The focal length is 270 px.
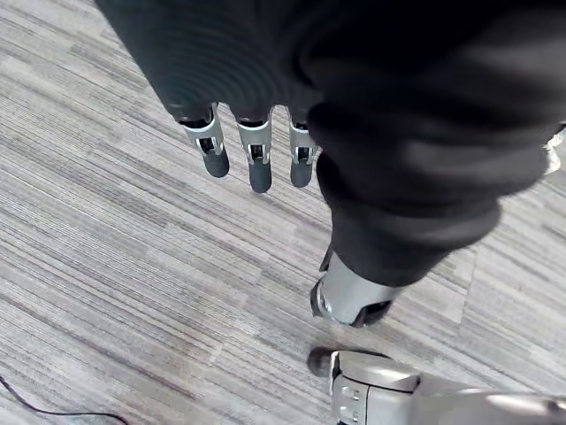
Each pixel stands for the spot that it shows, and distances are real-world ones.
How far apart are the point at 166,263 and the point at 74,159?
0.317m

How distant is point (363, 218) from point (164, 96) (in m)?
0.074

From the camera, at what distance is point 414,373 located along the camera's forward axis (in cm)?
35.3

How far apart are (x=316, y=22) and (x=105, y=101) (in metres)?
0.788

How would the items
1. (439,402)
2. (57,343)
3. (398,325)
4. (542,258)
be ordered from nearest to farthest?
(439,402)
(57,343)
(398,325)
(542,258)

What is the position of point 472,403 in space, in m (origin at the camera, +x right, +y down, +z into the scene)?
(0.159, 0.159, 0.229)

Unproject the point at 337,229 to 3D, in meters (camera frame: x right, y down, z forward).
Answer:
(0.015, 0.002, 0.083)

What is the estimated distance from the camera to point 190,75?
2.84 inches

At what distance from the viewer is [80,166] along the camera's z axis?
578 mm

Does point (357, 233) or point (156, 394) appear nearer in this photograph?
point (357, 233)

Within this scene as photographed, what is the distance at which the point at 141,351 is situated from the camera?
0.502 m

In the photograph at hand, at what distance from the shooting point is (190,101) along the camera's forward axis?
8.5 cm

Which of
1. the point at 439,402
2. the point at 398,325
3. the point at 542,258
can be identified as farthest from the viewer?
the point at 542,258

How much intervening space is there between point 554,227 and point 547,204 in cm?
8.2

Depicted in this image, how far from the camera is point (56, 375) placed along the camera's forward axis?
0.469 metres

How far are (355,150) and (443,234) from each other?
31 millimetres

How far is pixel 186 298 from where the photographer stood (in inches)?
21.22

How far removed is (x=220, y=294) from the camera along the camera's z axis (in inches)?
21.75

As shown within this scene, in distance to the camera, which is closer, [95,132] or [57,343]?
[57,343]

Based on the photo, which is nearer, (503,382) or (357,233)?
(357,233)

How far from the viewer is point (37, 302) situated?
0.492 m

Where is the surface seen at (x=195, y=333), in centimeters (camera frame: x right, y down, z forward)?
(-19.3, 22.2, 52.6)

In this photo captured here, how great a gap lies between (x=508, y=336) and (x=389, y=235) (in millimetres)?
831
